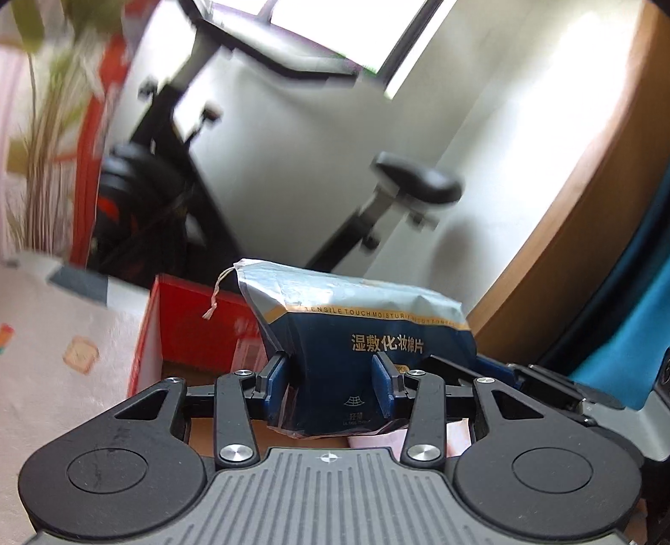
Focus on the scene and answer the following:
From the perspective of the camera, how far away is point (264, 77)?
0.813 m

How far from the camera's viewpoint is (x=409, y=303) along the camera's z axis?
15.8 cm

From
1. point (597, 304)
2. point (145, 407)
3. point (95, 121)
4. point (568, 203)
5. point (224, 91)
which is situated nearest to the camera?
point (145, 407)

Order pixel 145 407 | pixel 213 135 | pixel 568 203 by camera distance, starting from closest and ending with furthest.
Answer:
1. pixel 145 407
2. pixel 568 203
3. pixel 213 135

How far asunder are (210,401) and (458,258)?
803mm

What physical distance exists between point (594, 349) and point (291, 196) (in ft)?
3.448

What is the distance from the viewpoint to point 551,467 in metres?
0.043

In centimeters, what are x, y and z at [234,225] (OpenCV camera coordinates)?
(-34.2, -16.3, 104.3)

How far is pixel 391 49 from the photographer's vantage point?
0.943m

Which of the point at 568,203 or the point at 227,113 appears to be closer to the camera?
the point at 568,203

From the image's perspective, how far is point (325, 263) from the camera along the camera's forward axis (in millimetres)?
858

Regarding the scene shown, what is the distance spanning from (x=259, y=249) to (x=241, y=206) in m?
0.169

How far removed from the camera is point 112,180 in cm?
61.2

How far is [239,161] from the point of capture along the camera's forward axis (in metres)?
0.939

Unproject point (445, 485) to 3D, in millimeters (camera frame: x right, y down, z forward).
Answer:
(20, 39, 46)

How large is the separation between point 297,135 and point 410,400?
968 millimetres

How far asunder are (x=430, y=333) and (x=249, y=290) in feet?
0.309

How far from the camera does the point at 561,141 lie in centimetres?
56.0

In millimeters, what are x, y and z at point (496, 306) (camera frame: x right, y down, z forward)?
(347, 71, 619)

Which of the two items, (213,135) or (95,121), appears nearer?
(95,121)

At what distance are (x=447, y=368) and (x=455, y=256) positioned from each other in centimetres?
71.2

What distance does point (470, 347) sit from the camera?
0.172 metres

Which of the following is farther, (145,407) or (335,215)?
(335,215)
